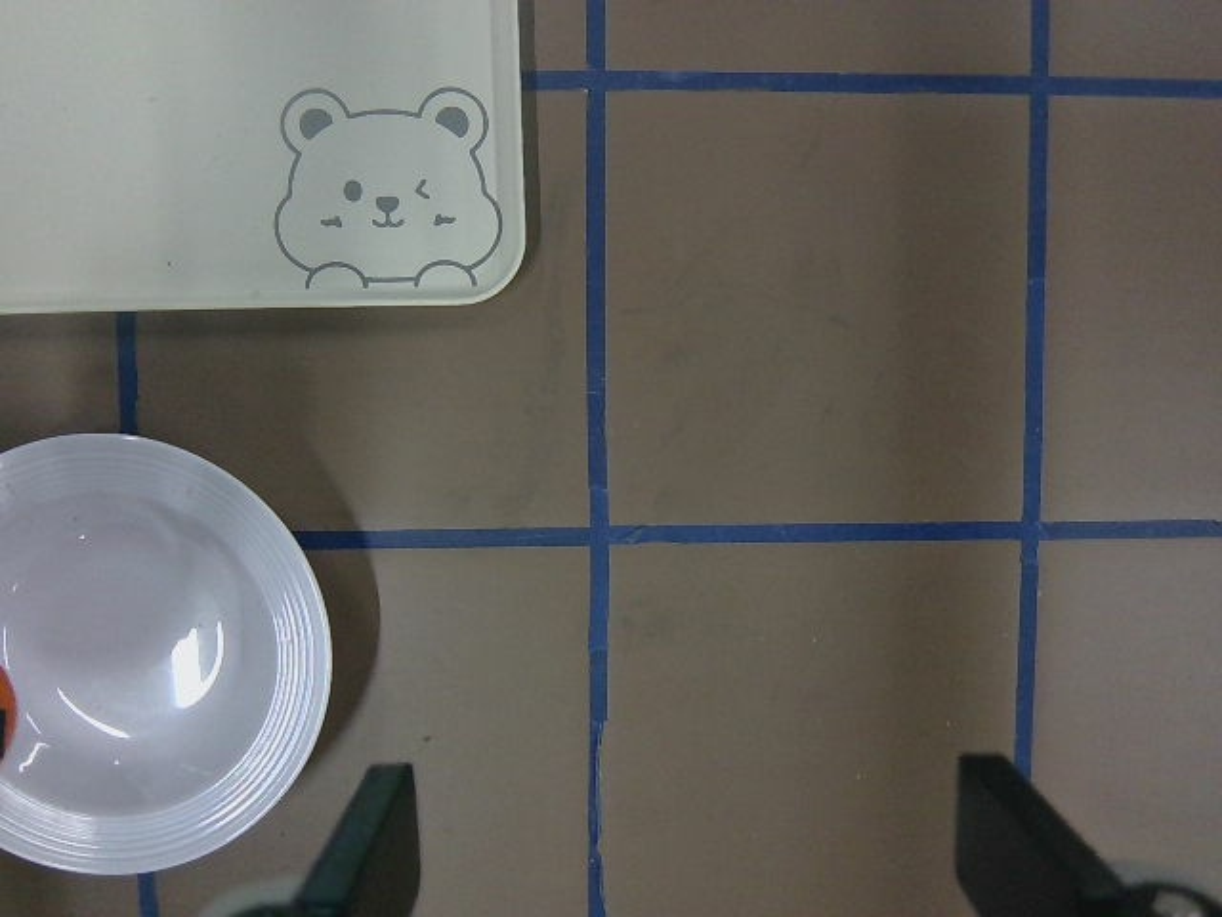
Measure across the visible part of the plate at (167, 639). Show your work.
Real span: about 21.5 cm
Opposite edges: (165, 444), (165, 866)
Apparent span = 866 - 444 = 422 px
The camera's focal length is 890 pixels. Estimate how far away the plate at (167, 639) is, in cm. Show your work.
Depth = focal length * real span / apparent span = 890 * 21.5 / 422 = 45.3 cm
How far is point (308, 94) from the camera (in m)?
0.45
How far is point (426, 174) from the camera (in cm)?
45.9
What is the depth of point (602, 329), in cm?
47.2
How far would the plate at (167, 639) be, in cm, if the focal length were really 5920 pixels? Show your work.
Depth = focal length * real span / apparent span = 5920 * 21.5 / 422 = 301.6 cm
